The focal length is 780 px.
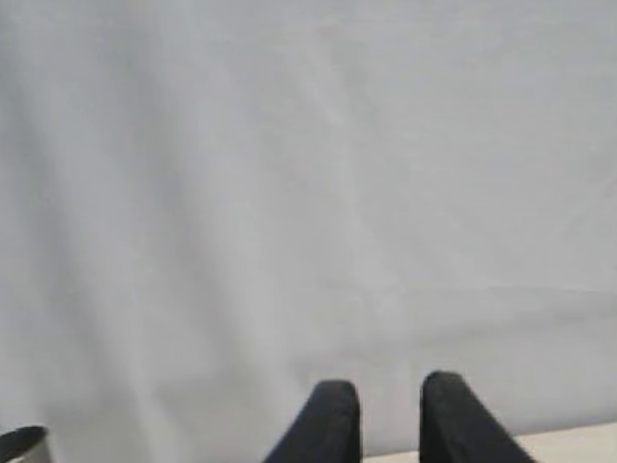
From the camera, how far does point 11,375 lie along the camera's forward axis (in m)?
0.90

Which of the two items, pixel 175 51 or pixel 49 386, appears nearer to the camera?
pixel 175 51

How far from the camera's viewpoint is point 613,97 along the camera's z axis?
0.69 meters

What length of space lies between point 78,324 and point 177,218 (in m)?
0.17

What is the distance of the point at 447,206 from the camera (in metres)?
0.75

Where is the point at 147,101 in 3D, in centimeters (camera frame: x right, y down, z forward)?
(-15.4, -12.4, 76.5)

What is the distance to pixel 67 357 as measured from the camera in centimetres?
88.1

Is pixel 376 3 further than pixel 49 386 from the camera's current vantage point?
No

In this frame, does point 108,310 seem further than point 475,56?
Yes

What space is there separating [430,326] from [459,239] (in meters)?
0.10

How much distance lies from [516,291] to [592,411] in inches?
6.03

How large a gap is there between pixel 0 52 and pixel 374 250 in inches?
16.03

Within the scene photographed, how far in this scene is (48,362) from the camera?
888 millimetres

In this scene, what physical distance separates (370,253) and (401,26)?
0.22m

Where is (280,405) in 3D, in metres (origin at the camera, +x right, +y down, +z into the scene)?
(-0.031, 0.191, 0.853)

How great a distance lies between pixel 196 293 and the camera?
82.8 centimetres

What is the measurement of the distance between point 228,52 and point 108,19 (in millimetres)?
116

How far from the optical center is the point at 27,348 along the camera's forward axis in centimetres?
88.6

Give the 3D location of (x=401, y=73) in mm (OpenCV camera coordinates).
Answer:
(86, -145, 714)

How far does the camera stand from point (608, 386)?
77.2 cm

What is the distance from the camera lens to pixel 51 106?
0.79 m
